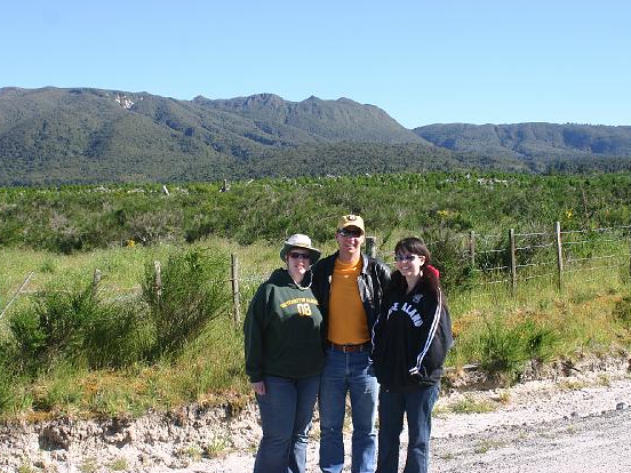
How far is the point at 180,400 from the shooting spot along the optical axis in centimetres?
703

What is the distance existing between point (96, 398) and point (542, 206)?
23552mm

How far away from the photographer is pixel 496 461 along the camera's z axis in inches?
245

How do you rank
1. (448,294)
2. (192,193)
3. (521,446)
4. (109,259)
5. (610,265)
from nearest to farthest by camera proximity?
1. (521,446)
2. (448,294)
3. (610,265)
4. (109,259)
5. (192,193)

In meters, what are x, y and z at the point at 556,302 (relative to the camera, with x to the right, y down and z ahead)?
(3.60, 0.98, 10.79)

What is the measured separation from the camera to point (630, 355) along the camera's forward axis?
932cm

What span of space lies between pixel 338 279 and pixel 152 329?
12.2ft

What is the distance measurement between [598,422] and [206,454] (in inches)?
155

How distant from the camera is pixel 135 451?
6616 millimetres

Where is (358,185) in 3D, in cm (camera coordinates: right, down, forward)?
(232, -275, 3871)

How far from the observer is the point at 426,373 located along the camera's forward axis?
4.79m

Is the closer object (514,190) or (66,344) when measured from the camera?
(66,344)

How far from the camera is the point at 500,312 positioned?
10.1 meters

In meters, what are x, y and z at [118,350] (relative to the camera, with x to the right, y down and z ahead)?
(-2.13, 1.23, 7.68)

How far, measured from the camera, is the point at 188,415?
6974 mm

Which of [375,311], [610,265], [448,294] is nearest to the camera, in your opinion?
[375,311]

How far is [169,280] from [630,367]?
5.86m

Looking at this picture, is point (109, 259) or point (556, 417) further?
point (109, 259)

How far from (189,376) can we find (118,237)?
1778cm

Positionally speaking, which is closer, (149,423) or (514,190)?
(149,423)

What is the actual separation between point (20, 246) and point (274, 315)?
20.0 m

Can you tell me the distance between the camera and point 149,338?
7969 millimetres

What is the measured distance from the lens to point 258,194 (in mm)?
31849
